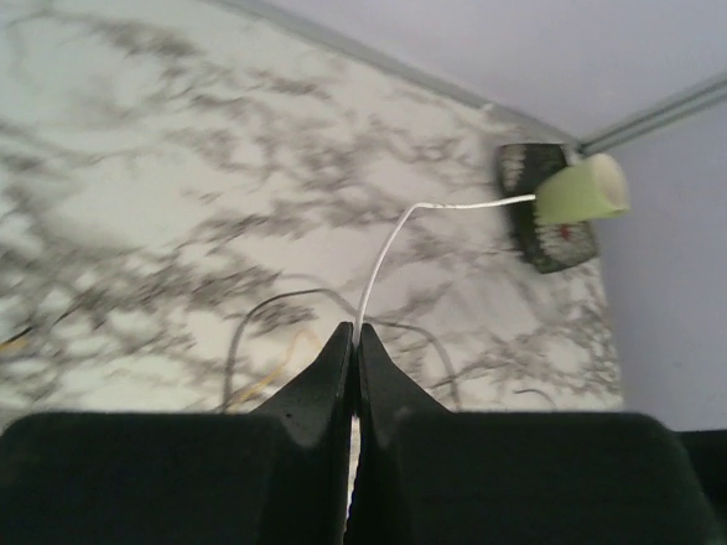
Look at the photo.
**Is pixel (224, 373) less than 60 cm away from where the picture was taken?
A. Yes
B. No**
A

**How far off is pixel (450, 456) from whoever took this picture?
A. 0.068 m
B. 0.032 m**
B

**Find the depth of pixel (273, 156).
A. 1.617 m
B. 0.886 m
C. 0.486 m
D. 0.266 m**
C

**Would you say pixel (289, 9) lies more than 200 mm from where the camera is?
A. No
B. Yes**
B

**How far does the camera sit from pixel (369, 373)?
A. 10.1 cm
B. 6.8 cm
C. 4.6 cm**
A

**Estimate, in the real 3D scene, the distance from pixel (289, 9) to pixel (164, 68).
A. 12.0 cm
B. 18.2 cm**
B

